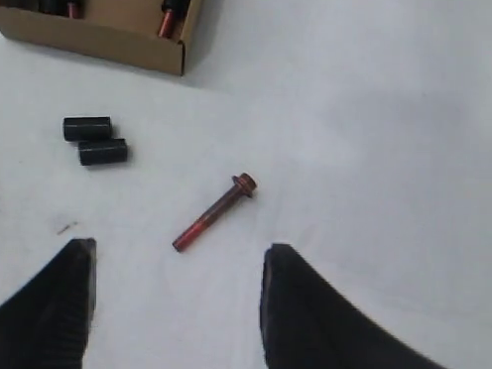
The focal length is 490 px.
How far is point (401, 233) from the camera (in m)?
0.35
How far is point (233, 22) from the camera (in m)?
0.41
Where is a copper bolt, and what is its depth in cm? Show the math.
Location: (244, 186)
Endpoints: (182, 251), (250, 178)
Size in the image = √((250 − 182)² + (251 − 178)²) = 100 px
Real size ≈ 7.1 cm
Distance = focal length × real size / size in the image = 490 × 7.1 / 100 = 34.8 cm
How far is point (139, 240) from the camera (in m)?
0.35
